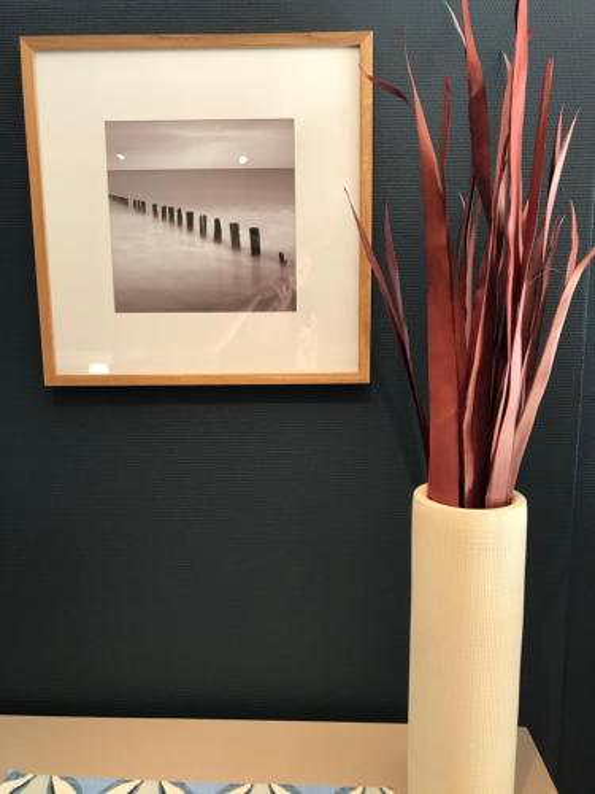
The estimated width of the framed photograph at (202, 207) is 0.50m.
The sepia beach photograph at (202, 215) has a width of 0.28m.
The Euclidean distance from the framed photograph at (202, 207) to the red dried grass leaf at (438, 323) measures 0.43m.
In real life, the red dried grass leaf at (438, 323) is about 0.56m long.
